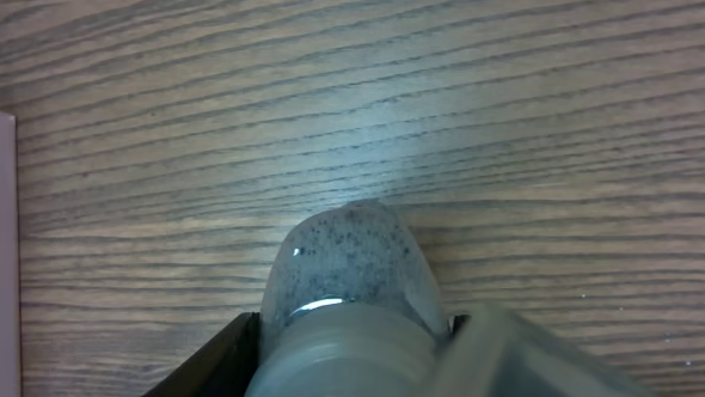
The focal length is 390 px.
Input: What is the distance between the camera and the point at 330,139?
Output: 19.0 centimetres
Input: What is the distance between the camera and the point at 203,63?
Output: 19.5 centimetres
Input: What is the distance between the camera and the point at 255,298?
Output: 19.3 centimetres
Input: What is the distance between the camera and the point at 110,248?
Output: 19.9 centimetres
